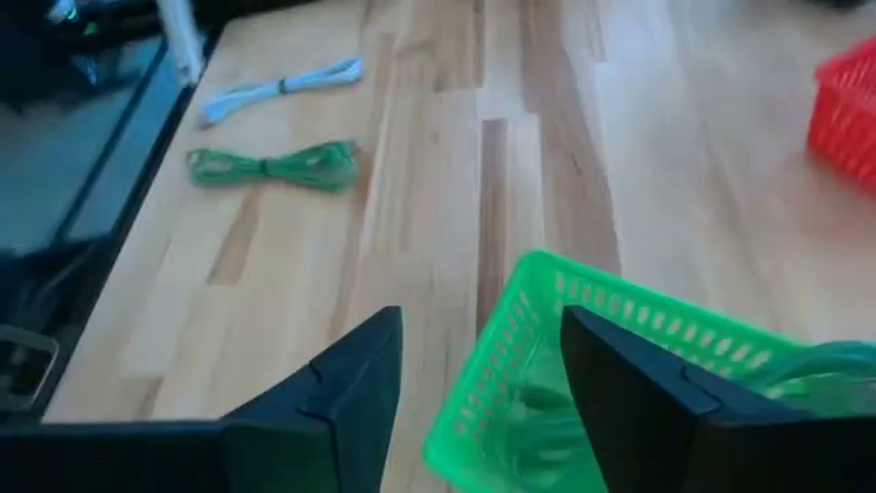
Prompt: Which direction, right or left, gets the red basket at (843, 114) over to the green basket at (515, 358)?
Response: left

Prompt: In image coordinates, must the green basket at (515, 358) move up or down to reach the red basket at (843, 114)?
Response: up

